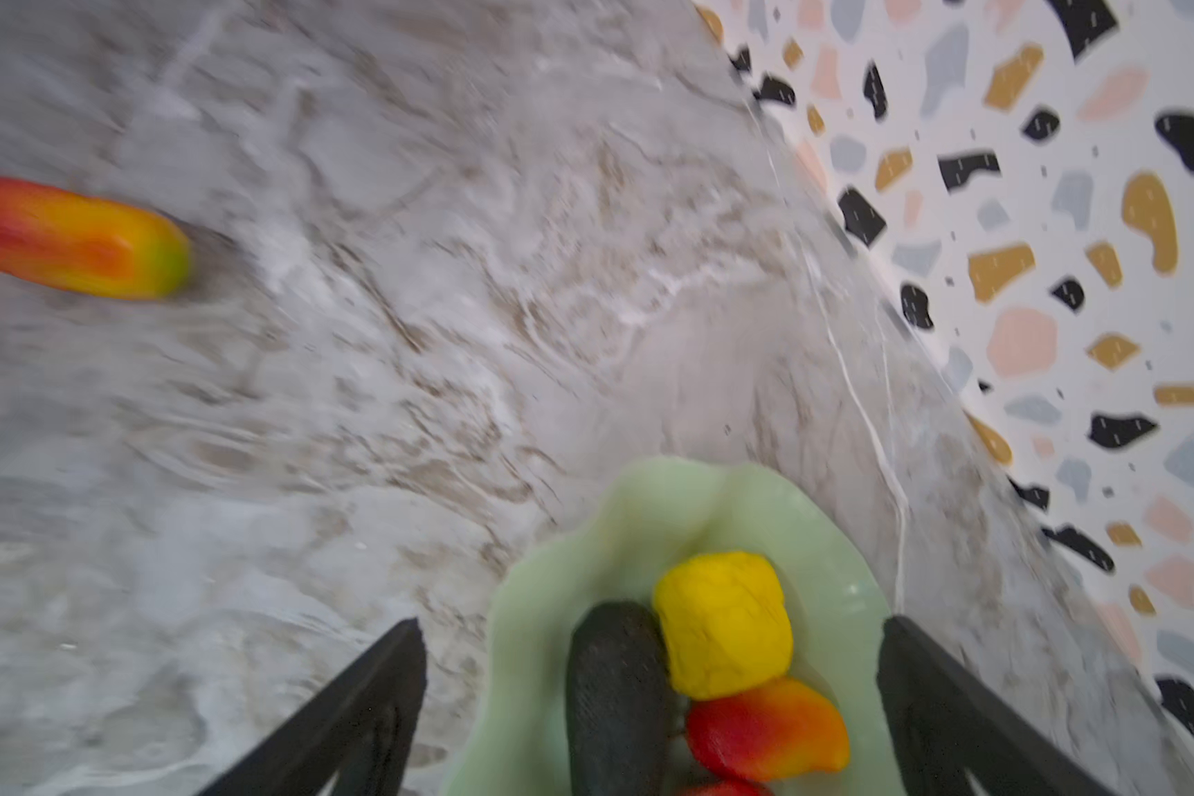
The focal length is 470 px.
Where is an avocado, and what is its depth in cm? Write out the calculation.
Position in the image: (620, 699)
Edges: (565, 698), (673, 698)
Size in pixels = 673 − 565 = 108 px
Real size ≈ 4.9 cm
Distance = focal length × real size ÷ size in pixels = 470 × 4.9 ÷ 108 = 21.3 cm
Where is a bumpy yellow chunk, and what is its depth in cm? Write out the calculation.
Position in the image: (717, 598)
Edges: (664, 636), (785, 609)
Size in pixels = √((785 − 664)² + (636 − 609)²) = 124 px
Real size ≈ 6.0 cm
Distance = focal length × real size ÷ size in pixels = 470 × 6.0 ÷ 124 = 22.7 cm
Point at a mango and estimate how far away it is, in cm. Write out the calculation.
Position in the image: (768, 734)
Edges: (687, 741), (842, 720)
Size in pixels = √((842 − 687)² + (741 − 720)²) = 156 px
Real size ≈ 8.0 cm
Distance = focal length × real size ÷ size in pixels = 470 × 8.0 ÷ 156 = 24.1 cm
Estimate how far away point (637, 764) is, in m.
0.20
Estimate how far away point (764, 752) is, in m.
0.22
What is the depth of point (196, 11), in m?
0.29
